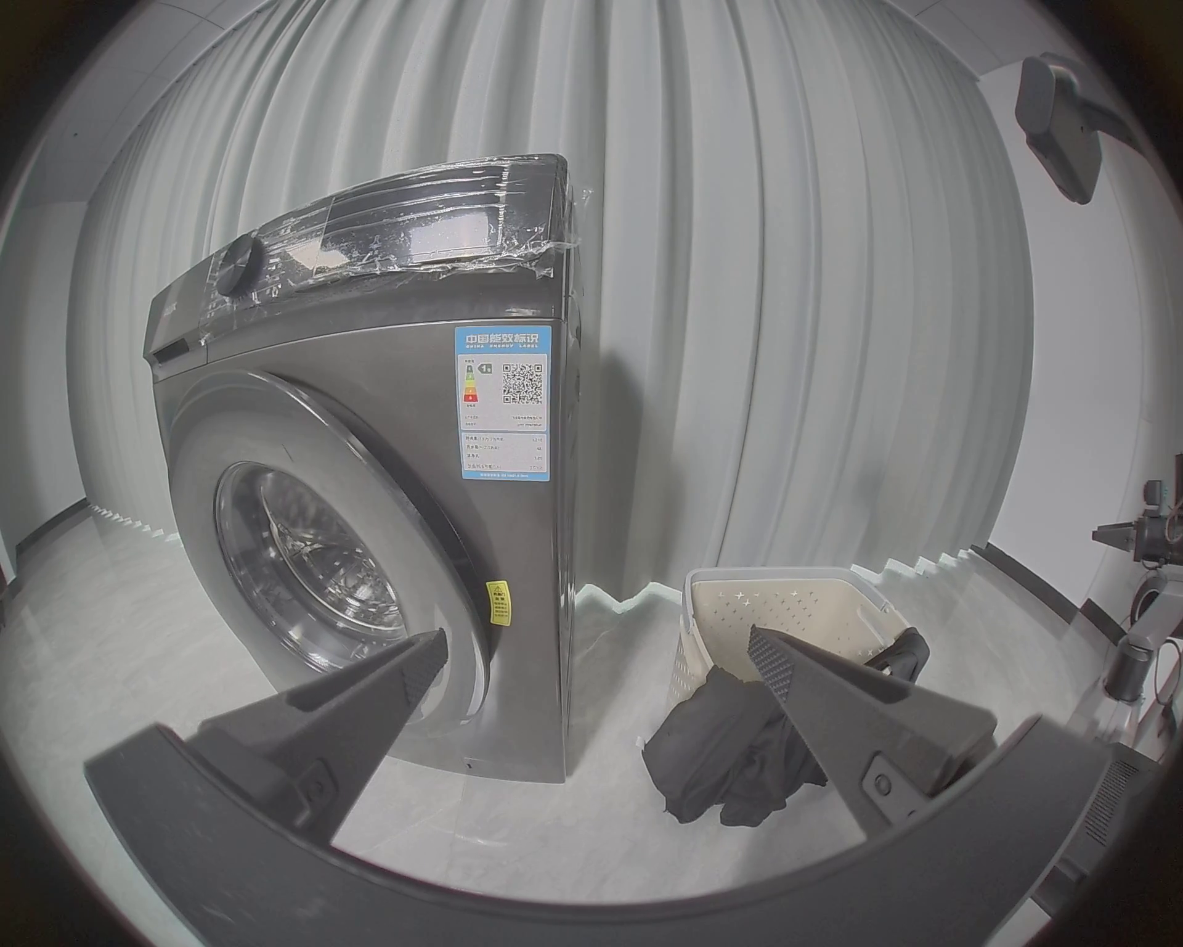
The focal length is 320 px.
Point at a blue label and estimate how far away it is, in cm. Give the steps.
Position in the image: (503, 401)
Opposite edges: (503, 326), (503, 480)
Apparent size = 480 - 326 = 154 px
True size: about 11.0 cm
Distance from the camera = focal length * true size / apparent size = 320 * 11.0 / 154 = 22.9 cm
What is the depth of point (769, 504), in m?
0.851
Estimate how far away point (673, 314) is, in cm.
70.9
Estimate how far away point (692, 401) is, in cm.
80.9
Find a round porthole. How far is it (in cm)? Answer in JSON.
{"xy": [309, 566], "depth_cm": 38.3}
